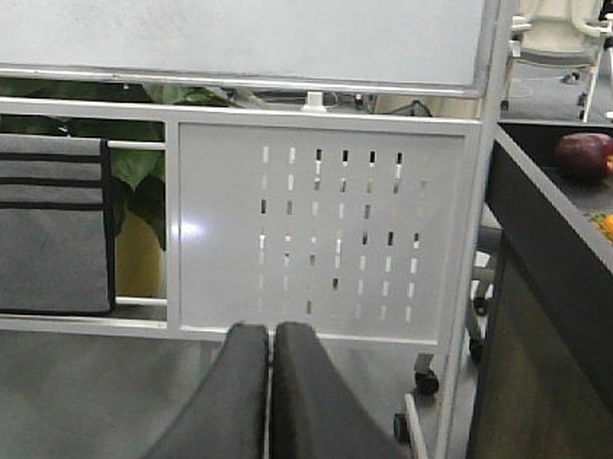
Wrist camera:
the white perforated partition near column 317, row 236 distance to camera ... 1.083 meters.
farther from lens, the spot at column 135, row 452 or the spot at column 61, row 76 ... The spot at column 135, row 452.
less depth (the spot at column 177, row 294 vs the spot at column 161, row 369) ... The spot at column 177, row 294.
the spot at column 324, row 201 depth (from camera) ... 1.061 meters.
